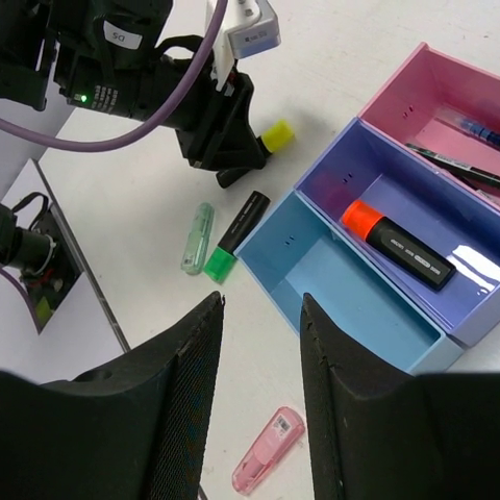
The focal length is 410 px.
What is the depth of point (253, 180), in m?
0.466
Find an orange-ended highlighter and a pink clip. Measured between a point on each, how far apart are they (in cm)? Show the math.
Orange-ended highlighter: at (363, 219), depth ≈ 35.1 cm
Pink clip: at (285, 427), depth ≈ 33.8 cm
Offset in the image plane ≈ 18.6 cm
Depth offset = 35.1 - 33.8 = 1.3 cm
Straight-line distance = sqrt(offset in the image plane^2 + depth offset^2) = sqrt(18.6^2 + 1.3^2) = 18.6 cm
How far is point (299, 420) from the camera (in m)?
0.342
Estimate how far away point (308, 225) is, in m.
0.368
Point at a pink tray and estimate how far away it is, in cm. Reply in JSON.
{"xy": [431, 82], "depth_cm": 33.5}
